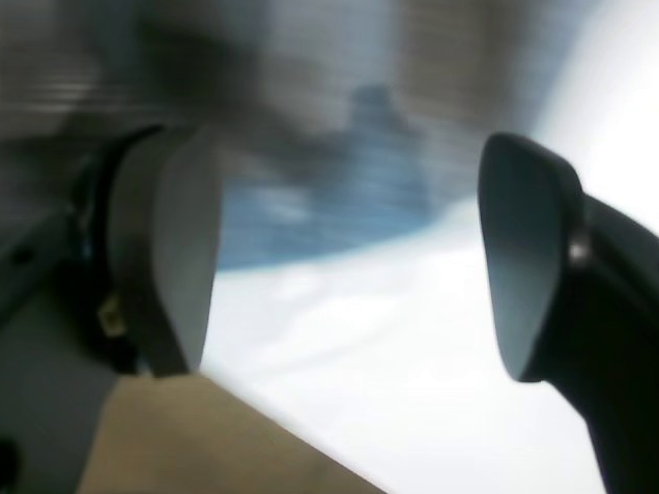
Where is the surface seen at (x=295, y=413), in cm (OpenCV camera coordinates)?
(-1.4, 7.0, 24.4)

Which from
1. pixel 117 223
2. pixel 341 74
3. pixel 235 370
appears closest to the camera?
pixel 117 223

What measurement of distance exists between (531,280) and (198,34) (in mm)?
121

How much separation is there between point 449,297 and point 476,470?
100 mm

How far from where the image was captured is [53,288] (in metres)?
0.078

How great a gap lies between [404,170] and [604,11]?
7.3 cm

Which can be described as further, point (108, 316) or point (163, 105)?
point (163, 105)

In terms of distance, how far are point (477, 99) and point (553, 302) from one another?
0.336 feet

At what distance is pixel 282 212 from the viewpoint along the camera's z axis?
19.3cm

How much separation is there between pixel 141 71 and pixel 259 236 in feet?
0.215

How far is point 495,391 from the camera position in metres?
0.236

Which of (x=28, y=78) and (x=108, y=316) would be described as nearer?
(x=108, y=316)

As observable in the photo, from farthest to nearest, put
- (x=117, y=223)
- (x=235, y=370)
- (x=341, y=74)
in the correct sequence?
1. (x=235, y=370)
2. (x=341, y=74)
3. (x=117, y=223)

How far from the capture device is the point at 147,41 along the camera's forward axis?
16.4 centimetres

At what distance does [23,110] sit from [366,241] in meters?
0.117

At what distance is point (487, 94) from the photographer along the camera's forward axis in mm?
170

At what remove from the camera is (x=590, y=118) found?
0.173 metres

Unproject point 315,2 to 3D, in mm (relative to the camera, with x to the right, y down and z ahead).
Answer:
(-4, -69, 157)

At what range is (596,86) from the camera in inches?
6.60

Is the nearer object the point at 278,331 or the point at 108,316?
the point at 108,316

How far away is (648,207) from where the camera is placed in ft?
0.620

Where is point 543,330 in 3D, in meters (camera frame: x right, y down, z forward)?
(0.033, 0.013, 0.088)

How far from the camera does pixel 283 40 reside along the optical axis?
16.3 centimetres
